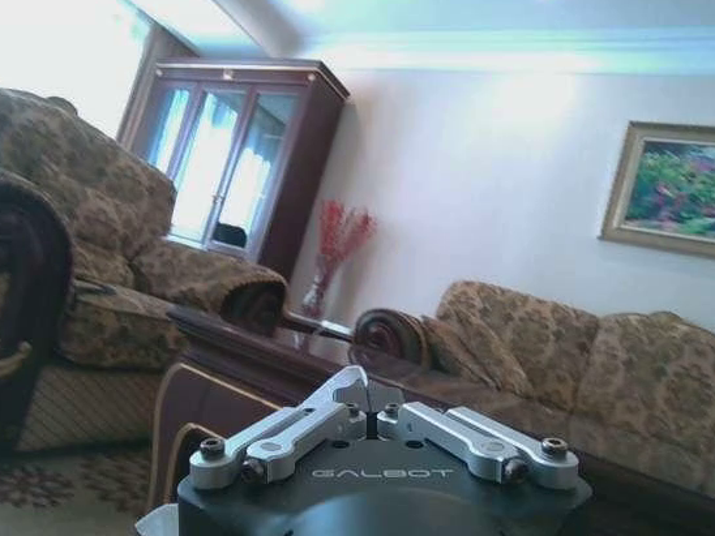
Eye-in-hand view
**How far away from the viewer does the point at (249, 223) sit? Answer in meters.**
The camera is 3.311 m from the point at (249, 223).

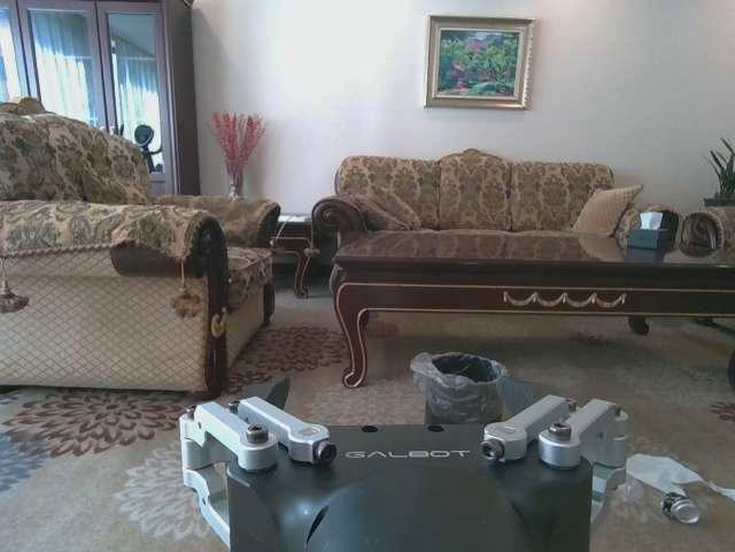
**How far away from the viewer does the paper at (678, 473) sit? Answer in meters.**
The camera is 1.193 m from the paper at (678, 473).

